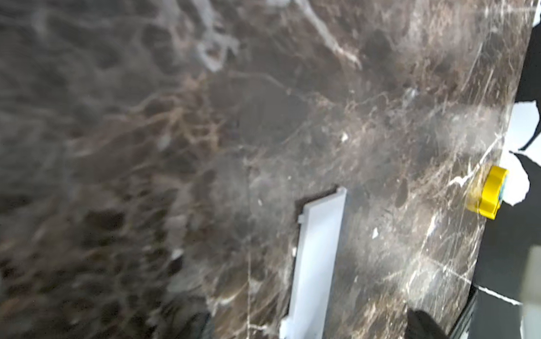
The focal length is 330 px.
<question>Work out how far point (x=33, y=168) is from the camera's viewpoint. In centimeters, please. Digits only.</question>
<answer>6.2</answer>
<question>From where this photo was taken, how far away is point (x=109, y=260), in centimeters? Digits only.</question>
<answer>7.7</answer>
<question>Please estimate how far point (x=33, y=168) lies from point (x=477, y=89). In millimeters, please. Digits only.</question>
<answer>279</answer>
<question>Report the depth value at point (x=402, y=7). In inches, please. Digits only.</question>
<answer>5.2</answer>
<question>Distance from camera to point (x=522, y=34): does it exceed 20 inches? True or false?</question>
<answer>False.</answer>
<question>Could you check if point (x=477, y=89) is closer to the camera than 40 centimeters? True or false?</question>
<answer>True.</answer>
